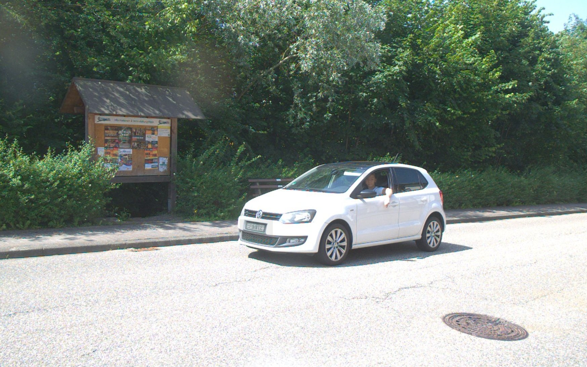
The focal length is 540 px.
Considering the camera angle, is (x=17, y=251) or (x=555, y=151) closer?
(x=17, y=251)

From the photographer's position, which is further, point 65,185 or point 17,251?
point 65,185

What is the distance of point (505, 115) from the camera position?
67.2 ft

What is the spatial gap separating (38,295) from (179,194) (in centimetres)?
667

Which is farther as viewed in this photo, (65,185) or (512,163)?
(512,163)

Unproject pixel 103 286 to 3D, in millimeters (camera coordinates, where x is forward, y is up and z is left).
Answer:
(5799, -1050, 2036)

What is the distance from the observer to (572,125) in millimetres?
26483

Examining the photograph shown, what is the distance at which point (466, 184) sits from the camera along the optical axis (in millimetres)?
17664

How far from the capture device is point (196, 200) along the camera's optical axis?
11.5m

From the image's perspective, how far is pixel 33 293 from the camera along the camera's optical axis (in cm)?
549

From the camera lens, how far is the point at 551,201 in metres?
22.6

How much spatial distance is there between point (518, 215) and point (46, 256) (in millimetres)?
14356

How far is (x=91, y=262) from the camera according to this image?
7.16 meters

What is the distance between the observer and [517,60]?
2023cm

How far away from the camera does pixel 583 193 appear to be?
24854 mm

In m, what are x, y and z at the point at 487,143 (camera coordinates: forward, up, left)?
(23.64, 1.65, -8.44)

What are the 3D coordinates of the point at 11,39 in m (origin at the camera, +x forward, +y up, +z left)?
(10.82, 2.74, 5.65)

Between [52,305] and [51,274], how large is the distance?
5.12 ft

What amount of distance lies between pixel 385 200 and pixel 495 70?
42.3ft

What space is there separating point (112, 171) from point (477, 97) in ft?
44.7

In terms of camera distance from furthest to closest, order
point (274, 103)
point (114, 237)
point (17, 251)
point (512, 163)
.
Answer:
point (512, 163)
point (274, 103)
point (114, 237)
point (17, 251)

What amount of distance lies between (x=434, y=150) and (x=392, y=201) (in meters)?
12.3

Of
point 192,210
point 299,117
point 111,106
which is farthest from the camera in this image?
point 299,117
